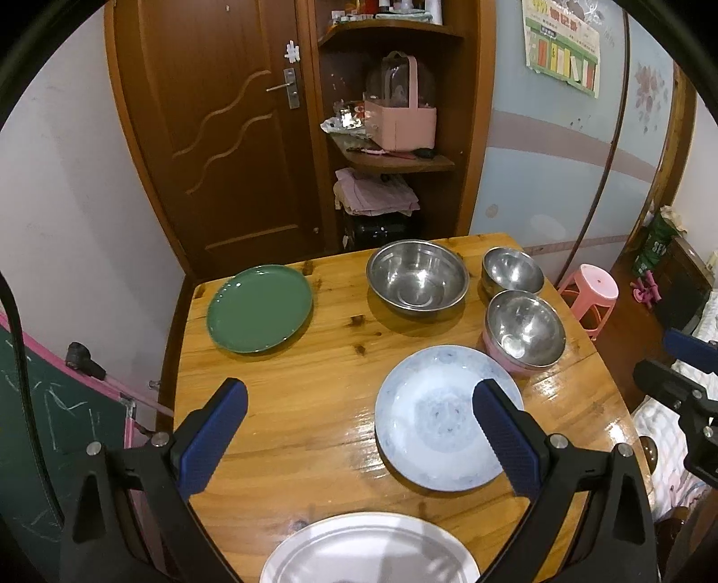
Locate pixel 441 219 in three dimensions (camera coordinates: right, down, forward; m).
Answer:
(0.287, -0.286, 0.875)

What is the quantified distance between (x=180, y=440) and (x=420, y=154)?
86.2 centimetres

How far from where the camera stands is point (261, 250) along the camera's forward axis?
144.6cm

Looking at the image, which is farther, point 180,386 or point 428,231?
point 428,231

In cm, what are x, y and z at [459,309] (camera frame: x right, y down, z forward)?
(15.8, 0.8, 40.6)

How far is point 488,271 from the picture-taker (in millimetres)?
377

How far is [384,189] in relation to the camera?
1.025 metres

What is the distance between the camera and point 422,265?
1.438 ft

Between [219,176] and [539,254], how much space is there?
1.507 metres

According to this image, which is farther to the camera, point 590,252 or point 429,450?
point 590,252

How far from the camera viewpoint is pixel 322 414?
31.2 cm

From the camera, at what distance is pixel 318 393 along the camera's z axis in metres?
0.330

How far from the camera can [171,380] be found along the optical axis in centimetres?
100.9

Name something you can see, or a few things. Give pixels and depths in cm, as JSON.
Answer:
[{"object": "pink bowl", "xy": [504, 362], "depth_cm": 29.1}, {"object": "wooden table", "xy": [287, 430], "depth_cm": 29.9}]

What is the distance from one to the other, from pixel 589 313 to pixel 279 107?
188.0 cm

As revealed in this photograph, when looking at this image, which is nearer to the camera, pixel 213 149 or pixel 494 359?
pixel 494 359

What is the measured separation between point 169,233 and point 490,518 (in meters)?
1.618

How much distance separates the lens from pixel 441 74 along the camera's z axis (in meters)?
0.560
